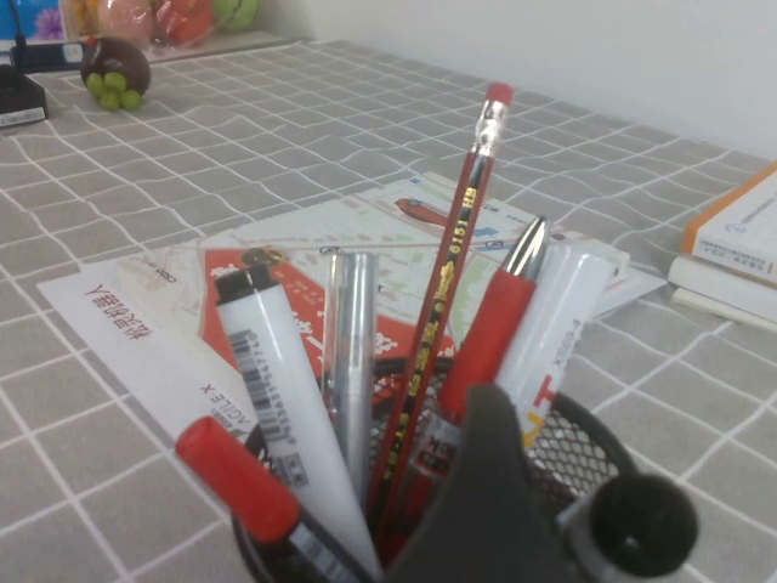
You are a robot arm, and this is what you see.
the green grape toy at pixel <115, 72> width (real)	0.065 m.
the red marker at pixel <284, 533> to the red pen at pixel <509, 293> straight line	0.083 m.
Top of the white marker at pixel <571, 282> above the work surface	0.134 m.
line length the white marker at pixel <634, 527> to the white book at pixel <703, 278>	0.359 m.
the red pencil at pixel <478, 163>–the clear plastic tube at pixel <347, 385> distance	0.069 m.
